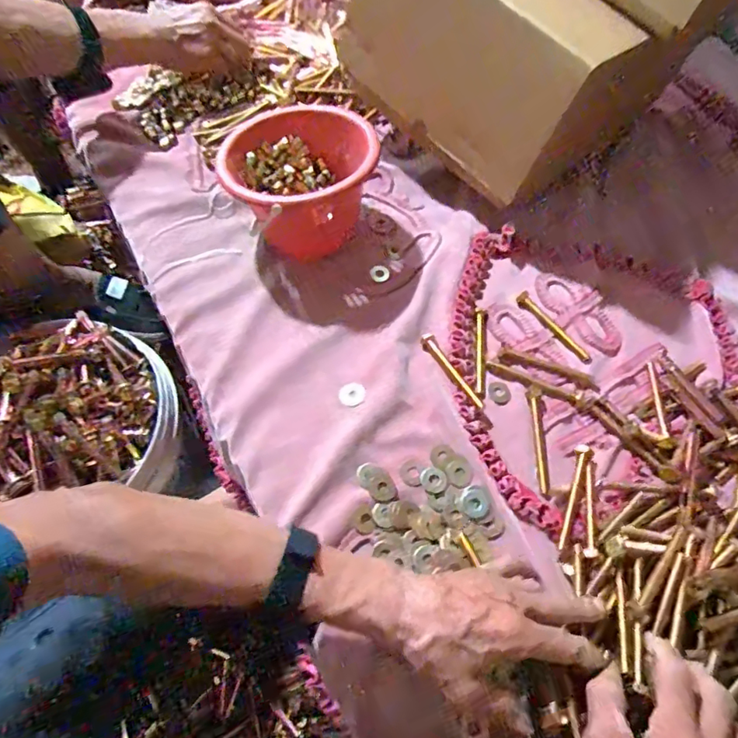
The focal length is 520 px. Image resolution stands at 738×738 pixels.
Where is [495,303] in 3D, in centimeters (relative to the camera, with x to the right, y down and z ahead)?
(14.8, -7.7, 60.9)

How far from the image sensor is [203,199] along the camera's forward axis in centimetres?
67.1

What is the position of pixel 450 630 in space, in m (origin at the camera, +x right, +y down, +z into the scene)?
(0.056, 0.181, 0.360)

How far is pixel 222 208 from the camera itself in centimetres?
66.6

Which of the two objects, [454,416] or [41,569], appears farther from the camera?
[454,416]

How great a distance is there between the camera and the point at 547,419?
0.533 meters

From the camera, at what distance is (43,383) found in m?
0.609

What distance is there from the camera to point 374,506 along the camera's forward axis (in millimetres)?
488

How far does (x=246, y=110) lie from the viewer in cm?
73.9

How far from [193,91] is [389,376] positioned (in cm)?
56.0

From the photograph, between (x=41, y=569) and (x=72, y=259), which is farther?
(x=72, y=259)

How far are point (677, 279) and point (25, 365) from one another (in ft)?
2.534

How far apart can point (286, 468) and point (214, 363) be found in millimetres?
148

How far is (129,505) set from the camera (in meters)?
0.331

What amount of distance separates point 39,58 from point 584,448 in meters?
0.817

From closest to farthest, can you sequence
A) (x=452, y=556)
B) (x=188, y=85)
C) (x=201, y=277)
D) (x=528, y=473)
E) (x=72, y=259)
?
(x=452, y=556), (x=528, y=473), (x=201, y=277), (x=188, y=85), (x=72, y=259)

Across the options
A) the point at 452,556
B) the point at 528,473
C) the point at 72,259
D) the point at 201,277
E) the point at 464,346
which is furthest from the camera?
the point at 72,259

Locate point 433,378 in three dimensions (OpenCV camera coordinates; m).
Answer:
(0.069, 0.010, 0.551)

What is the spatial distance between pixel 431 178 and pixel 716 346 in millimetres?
407

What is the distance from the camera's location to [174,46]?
70.3 cm

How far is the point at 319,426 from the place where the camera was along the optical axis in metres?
0.533

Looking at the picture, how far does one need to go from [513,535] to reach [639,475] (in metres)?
0.144

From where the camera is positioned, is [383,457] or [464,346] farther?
[464,346]
